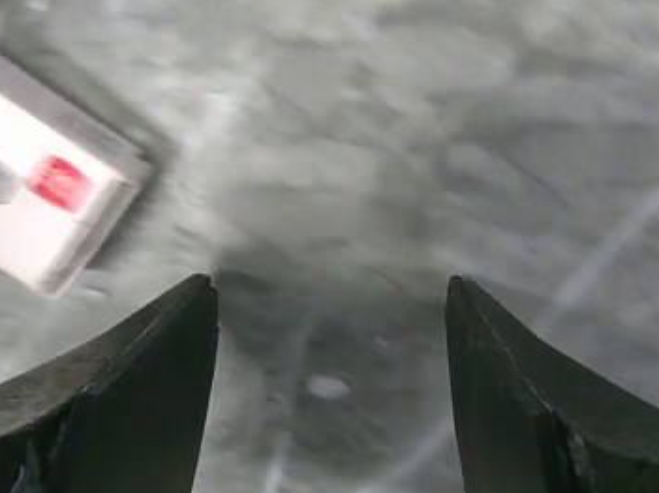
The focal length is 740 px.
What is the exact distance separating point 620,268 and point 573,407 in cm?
7.3

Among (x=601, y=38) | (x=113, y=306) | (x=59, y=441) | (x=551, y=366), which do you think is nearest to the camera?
(x=59, y=441)

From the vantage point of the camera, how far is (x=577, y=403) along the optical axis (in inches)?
3.32

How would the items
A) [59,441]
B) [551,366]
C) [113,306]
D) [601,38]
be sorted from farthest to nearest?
[113,306] → [601,38] → [551,366] → [59,441]

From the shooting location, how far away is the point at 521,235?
0.15m

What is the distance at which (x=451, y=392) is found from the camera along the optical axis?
14.4 cm

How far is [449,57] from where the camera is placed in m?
0.14

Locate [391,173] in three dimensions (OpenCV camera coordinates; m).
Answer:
(0.012, -0.015, 0.146)

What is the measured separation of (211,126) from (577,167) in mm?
72

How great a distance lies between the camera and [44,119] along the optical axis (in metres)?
0.13

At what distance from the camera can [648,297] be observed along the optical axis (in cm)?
14.9

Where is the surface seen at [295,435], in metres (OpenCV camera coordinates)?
(-0.007, 0.041, 0.164)

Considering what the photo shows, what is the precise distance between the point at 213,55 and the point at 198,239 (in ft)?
0.12

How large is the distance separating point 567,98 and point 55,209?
0.321 ft

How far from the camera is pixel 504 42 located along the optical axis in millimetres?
137

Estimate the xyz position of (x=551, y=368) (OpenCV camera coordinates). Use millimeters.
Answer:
(29, 16, 96)

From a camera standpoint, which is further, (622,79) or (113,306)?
(113,306)

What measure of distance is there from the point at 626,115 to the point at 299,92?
6.3cm

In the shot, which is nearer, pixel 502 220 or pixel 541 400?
pixel 541 400

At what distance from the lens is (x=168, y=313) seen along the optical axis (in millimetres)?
121

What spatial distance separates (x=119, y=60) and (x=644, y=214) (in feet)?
0.35

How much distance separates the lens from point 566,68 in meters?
0.14

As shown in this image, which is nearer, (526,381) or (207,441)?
(526,381)
